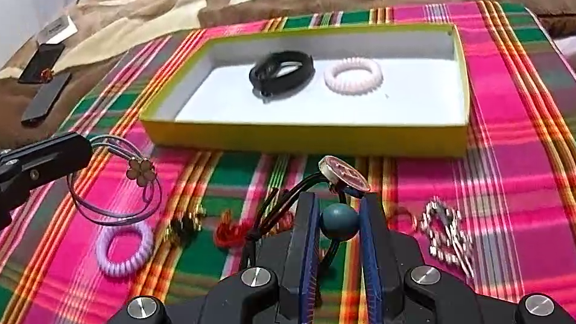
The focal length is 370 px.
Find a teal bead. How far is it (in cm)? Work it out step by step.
Pixel: (339, 222)
Endpoints: (340, 203), (340, 241)
Size in pixels = 241 - 203 = 38 px
Actual size: about 1.3 cm
Depth = focal length * actual size / size in pixels = 370 * 1.3 / 38 = 12.7 cm
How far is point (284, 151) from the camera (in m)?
0.289
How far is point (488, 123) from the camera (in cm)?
28.0
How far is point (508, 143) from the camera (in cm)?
25.8
